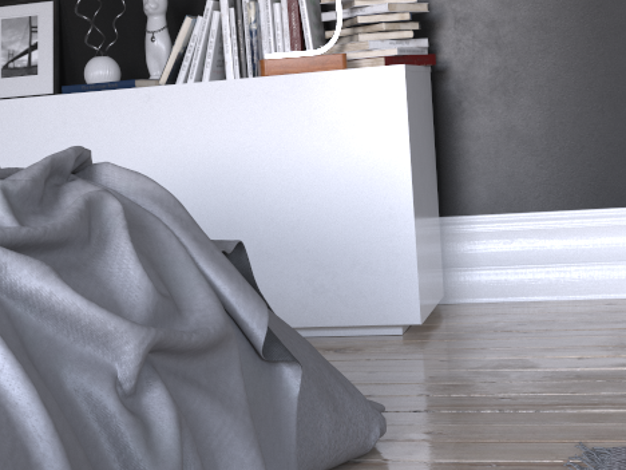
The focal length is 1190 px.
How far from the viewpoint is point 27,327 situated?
5.61ft

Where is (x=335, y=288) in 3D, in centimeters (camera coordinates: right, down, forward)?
(7, 18, 393)

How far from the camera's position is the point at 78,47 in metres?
4.75

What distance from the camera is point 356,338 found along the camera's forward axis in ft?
13.0

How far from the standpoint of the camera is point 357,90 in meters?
3.83

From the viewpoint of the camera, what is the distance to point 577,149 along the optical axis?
14.2 feet

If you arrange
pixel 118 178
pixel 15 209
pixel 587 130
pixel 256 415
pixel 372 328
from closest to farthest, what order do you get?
pixel 15 209 < pixel 256 415 < pixel 118 178 < pixel 372 328 < pixel 587 130

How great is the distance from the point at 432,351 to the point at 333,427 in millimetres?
1262

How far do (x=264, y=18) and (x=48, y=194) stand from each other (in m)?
2.16

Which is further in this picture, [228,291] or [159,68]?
[159,68]

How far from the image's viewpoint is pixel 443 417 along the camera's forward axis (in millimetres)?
2916

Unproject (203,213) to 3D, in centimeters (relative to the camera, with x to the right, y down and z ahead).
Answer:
(-37, -7, 401)

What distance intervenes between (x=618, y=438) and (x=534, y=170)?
1.88 m

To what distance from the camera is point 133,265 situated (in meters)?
1.98

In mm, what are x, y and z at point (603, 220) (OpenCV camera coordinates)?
(1048, -52, 4319)

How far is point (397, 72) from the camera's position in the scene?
379cm

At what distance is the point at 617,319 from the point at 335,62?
126 centimetres

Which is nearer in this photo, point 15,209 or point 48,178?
point 15,209

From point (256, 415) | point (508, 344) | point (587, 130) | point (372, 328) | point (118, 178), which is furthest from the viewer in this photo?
point (587, 130)

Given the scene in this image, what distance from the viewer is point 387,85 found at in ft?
12.5

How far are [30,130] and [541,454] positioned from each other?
2.31 m

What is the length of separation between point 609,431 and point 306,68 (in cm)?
172

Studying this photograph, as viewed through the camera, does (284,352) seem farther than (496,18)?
No
